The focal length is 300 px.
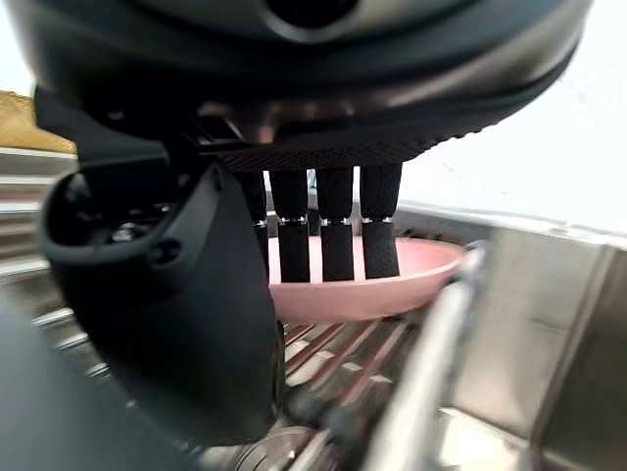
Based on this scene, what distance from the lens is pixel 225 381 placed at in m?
0.064

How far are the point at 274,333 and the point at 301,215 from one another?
0.231 ft

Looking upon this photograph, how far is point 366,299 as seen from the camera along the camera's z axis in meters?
0.093

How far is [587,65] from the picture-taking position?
0.329 m

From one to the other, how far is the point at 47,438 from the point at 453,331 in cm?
14.2

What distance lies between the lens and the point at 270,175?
0.120 metres

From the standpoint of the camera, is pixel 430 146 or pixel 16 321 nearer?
pixel 430 146

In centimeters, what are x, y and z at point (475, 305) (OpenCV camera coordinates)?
(13.7, 5.6, 25.6)

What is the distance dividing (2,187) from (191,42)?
2.044 feet

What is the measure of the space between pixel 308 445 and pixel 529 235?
0.743ft

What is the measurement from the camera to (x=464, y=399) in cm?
26.7

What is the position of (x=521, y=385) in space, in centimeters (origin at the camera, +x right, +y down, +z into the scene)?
(16.7, 11.8, 24.1)

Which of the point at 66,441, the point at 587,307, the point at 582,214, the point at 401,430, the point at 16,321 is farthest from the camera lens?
the point at 582,214

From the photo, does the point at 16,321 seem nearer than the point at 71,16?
No

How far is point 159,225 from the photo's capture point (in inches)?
1.89

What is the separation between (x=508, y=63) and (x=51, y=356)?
0.429ft

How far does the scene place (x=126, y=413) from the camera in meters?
0.073

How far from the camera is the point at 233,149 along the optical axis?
5.8 cm

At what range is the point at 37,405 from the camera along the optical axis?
0.070 metres

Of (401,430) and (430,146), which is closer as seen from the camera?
(430,146)

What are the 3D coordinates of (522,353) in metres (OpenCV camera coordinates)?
(0.168, 0.092, 0.241)

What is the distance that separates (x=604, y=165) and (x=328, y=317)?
0.422 metres

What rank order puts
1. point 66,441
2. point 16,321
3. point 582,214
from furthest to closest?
point 582,214 > point 16,321 > point 66,441
